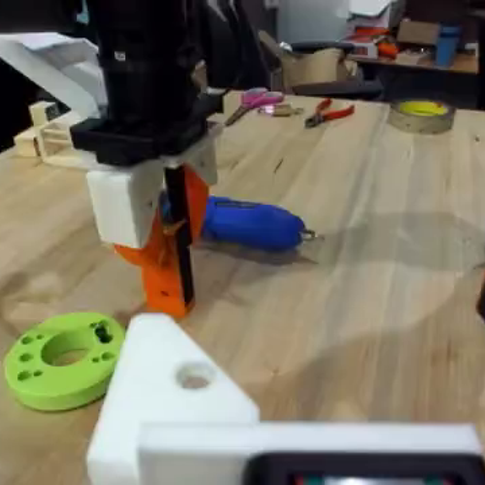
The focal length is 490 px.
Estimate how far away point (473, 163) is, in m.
0.69
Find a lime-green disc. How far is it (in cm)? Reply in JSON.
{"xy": [61, 359], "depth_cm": 38.3}
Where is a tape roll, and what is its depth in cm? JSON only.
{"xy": [423, 116], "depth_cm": 78.3}
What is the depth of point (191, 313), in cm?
43.1
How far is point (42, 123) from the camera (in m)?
0.75
